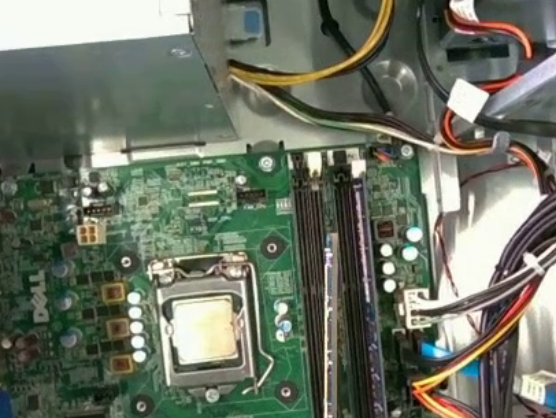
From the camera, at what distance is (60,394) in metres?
0.277

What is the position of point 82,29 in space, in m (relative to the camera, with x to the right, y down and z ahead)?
(-0.050, -0.045, 0.143)

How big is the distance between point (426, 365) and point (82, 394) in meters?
0.175

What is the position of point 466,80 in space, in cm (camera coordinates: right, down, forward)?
(10.1, -6.8, 29.1)

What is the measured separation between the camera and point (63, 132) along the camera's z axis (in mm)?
240

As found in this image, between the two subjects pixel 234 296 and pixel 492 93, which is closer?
pixel 492 93

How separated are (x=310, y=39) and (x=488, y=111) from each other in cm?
11.9

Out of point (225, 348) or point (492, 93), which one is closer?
point (492, 93)

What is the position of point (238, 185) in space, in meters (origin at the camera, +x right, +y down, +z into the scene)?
(-0.020, -0.012, 0.283)

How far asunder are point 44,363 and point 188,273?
0.291ft

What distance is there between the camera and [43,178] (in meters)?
0.284

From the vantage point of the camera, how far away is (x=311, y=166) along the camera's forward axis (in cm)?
26.8

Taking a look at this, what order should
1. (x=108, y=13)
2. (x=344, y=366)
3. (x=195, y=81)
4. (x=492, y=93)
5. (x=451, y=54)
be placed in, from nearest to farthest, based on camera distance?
(x=108, y=13) < (x=195, y=81) < (x=492, y=93) < (x=344, y=366) < (x=451, y=54)

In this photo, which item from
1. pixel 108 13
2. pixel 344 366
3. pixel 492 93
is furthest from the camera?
pixel 344 366

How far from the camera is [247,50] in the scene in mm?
299

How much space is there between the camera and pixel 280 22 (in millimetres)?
299

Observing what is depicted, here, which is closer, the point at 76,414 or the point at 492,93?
the point at 492,93

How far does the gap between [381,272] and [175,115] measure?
127 millimetres

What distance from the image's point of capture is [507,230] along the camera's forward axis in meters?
0.298

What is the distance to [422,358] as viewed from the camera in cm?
24.2

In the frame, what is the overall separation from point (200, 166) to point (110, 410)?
135 mm

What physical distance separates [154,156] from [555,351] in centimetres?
24.7

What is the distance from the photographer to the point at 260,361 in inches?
10.91
